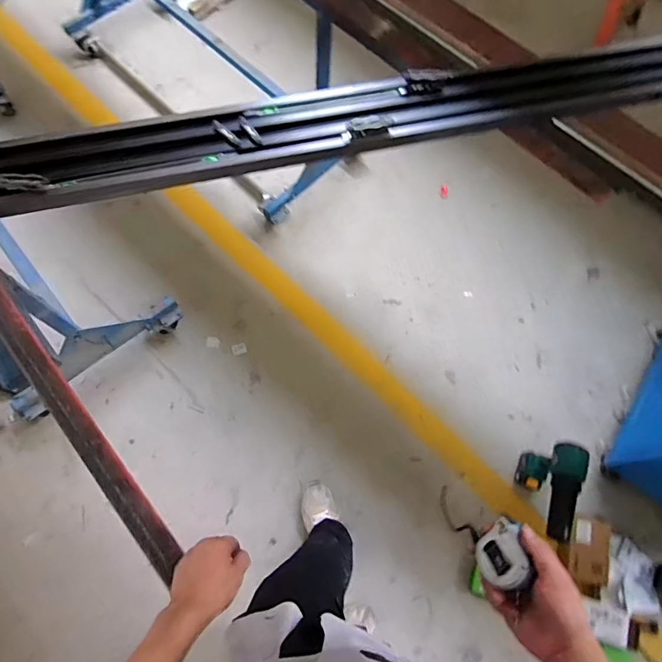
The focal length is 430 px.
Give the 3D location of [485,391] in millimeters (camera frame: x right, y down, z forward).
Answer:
(579, 227, 1609)

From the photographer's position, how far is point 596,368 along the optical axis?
1620 mm

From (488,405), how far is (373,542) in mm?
640

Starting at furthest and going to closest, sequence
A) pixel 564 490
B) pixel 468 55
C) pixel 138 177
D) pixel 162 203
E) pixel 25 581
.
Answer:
1. pixel 468 55
2. pixel 162 203
3. pixel 25 581
4. pixel 564 490
5. pixel 138 177

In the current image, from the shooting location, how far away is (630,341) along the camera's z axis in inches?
65.52

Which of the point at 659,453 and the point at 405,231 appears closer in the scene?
the point at 659,453

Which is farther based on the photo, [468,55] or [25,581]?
[468,55]

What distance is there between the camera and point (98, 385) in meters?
1.488

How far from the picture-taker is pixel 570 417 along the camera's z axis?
156.6cm

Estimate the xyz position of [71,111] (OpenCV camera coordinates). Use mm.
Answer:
(-1190, -1001, 1968)

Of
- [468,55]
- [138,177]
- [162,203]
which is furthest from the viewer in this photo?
[468,55]

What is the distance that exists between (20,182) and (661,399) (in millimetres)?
1821

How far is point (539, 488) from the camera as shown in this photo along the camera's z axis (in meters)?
1.423

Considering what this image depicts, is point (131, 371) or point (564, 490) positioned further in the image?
point (131, 371)

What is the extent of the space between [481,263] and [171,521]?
1.501 metres

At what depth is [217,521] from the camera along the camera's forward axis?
1403 mm

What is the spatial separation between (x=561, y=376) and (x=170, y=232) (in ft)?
5.304

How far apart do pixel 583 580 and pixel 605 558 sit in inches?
4.09

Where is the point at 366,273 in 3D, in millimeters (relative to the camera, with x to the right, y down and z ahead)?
(147, -231, 1756)

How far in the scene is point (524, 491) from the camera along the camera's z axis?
1.437 metres

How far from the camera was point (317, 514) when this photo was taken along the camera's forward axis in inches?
53.31

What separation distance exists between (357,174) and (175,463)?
53.72 inches

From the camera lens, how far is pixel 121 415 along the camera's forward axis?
1.489 m
